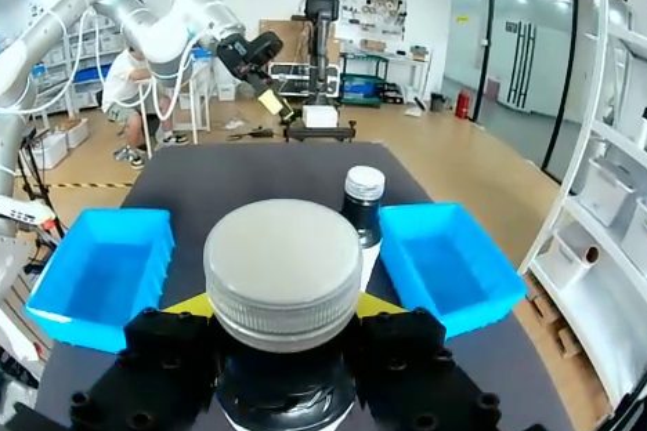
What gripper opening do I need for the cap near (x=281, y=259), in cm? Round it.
4
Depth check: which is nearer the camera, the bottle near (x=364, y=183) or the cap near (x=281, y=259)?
cap
